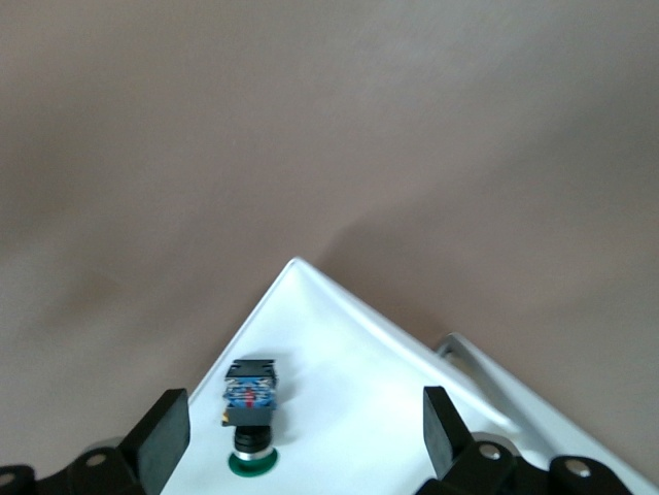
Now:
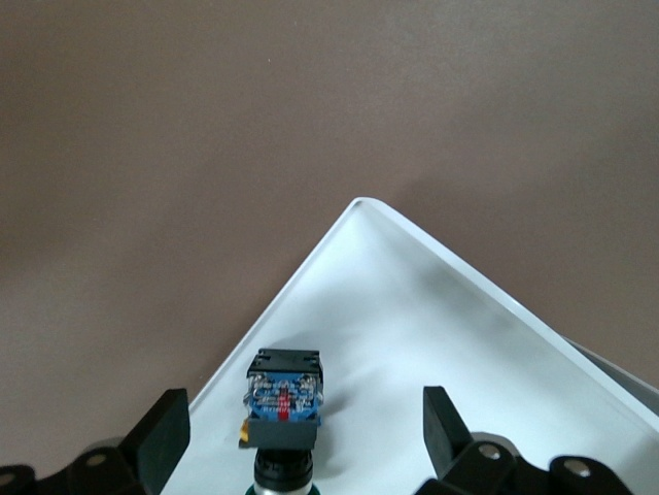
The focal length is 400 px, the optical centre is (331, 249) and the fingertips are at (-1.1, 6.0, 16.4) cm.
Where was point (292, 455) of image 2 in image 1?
[257, 429]
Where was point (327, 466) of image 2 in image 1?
[285, 436]
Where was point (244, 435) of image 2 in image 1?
[225, 418]
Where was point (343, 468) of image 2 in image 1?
[296, 437]
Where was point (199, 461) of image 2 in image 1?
[197, 436]
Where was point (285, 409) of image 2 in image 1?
[250, 400]
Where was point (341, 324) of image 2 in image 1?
[288, 341]
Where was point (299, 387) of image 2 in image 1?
[258, 386]
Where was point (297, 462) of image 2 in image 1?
[260, 433]
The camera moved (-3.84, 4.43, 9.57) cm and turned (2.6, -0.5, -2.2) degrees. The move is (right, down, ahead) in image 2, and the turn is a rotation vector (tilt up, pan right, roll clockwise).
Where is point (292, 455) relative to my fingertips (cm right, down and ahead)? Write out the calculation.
Same point in image 1: (257, 429)
Lens distortion: small
Corrected for the turn = (257, 429) rotated by (-2.6, 0.5, 2.2) degrees = (252, 448)
Disparity in x = 252 - 292 = -40 px
Pixels from centre = 252 - 331 = -79 px
Depth = (focal length × move right - pixels from centre × move ahead) / disparity = (400 × (-3.84) - (-79) × 9.57) / (-40) = (-1536 - (-756.03)) / (-40) = -779.97 / (-40) = 19.5 cm
Right of the camera = (x - centre x) × depth / focal length = (292 - 331) × 19.5 / 400 = -1.9 cm
Down from the camera = (y - centre y) × depth / focal length = (455 - 249) × 19.5 / 400 = 10.0 cm
From the fingertips = (right, down, depth) - fingertips = (-1.9, 10.0, 19.5) - (-1.1, 6.0, 16.4) = (-0.8, 4.0, 3.1) cm
Would closing now pinch that exact spot? no
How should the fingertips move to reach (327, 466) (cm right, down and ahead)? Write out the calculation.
Same point in image 1: (285, 436)
Lens distortion: small
Corrected for the turn = (285, 436) rotated by (-2.6, 0.5, 2.2) degrees = (280, 456)
Disparity in x = 280 - 327 = -47 px
Pixels from centre = 280 - 331 = -51 px
Depth = (focal length × move right - pixels from centre × move ahead) / disparity = (400 × (-3.84) - (-51) × 9.57) / (-47) = (-1536 - (-488.07)) / (-47) = -1047.93 / (-47) = 22.3 cm
Right of the camera = (x - centre x) × depth / focal length = (327 - 331) × 22.3 / 400 = -0.2 cm
Down from the camera = (y - centre y) × depth / focal length = (466 - 249) × 22.3 / 400 = 12.1 cm
From the fingertips = (right, down, depth) - fingertips = (-0.2, 12.1, 22.3) - (-1.1, 6.0, 16.4) = (0.9, 6.1, 5.9) cm
Would closing now pinch that exact spot? no
